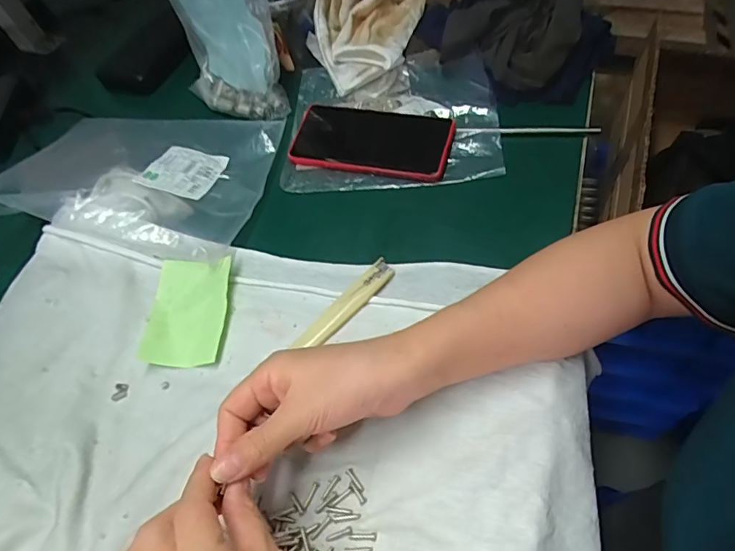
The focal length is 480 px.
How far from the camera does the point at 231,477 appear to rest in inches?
10.90

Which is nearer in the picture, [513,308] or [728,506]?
[728,506]

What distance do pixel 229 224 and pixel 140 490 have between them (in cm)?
22.9

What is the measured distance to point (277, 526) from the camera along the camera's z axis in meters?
0.32

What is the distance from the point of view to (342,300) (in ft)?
1.32

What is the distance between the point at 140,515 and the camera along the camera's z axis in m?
0.34

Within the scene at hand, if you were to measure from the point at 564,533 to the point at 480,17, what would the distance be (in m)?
0.49

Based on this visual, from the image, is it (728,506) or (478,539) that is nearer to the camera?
(728,506)

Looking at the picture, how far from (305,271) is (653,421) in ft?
2.52

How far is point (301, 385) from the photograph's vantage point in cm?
28.7

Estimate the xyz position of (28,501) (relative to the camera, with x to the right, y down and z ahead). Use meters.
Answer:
(-0.230, 0.155, 0.365)

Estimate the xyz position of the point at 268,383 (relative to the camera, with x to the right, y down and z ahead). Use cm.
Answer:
(-5.7, 6.5, 29.9)

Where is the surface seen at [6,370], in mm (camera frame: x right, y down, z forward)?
(-269, 72, 402)

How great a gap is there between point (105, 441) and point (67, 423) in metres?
0.03

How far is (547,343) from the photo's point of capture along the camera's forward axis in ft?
1.03

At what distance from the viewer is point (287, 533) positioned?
31.9 centimetres

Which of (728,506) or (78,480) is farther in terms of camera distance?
(78,480)

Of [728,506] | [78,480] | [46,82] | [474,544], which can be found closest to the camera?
[728,506]

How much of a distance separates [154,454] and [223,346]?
3.50 inches

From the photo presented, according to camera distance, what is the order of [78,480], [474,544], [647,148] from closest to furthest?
[474,544], [78,480], [647,148]

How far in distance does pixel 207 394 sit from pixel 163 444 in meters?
0.04

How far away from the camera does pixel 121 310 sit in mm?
431

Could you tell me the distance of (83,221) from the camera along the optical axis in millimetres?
448
